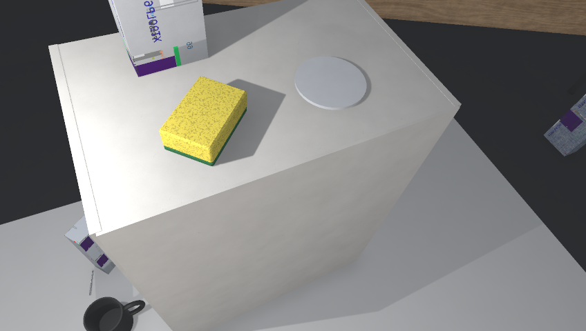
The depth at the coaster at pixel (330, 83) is 473 mm.
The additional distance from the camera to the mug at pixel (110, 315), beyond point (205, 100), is 408 mm.
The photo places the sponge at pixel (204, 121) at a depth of 385 mm.
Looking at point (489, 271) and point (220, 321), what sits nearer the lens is point (220, 321).
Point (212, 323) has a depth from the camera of 782 mm.
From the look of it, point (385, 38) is 540 mm from the camera.
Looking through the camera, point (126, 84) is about 445 mm away.
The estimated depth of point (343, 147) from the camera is 423 mm.
